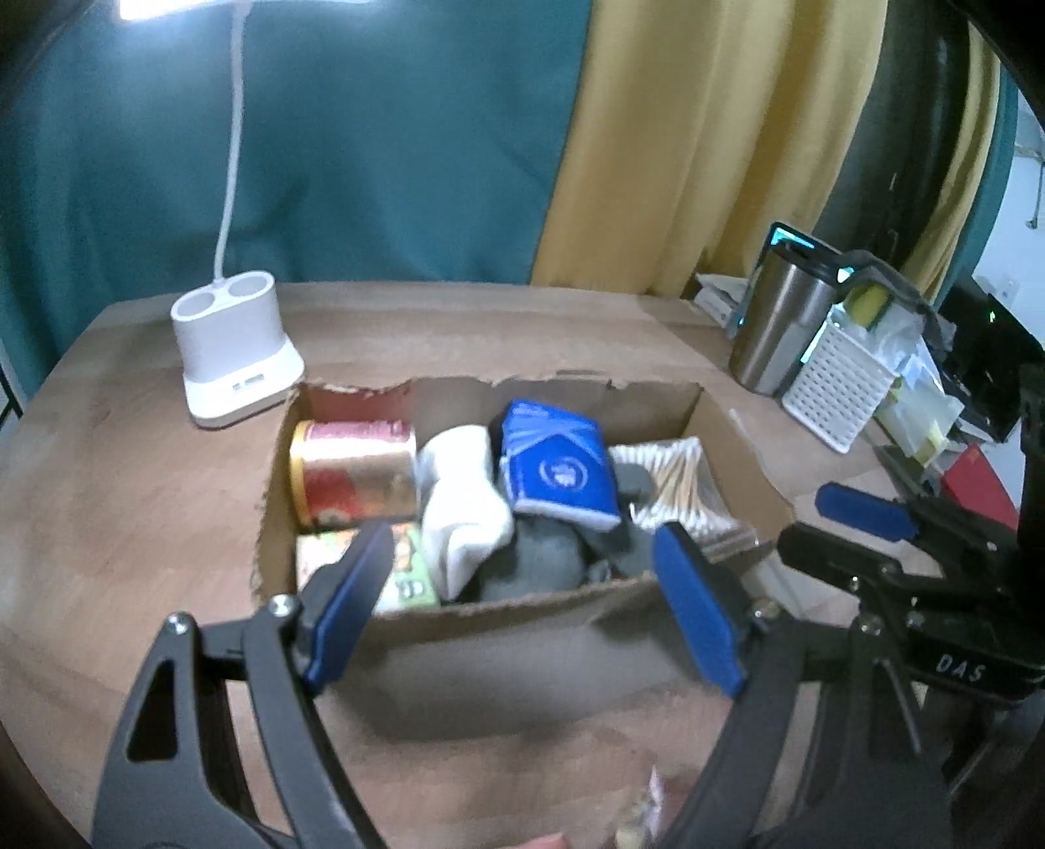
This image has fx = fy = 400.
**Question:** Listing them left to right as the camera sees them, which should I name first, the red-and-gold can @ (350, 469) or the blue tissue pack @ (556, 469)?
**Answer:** the red-and-gold can

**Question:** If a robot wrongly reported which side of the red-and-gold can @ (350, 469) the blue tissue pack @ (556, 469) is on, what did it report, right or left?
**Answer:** left

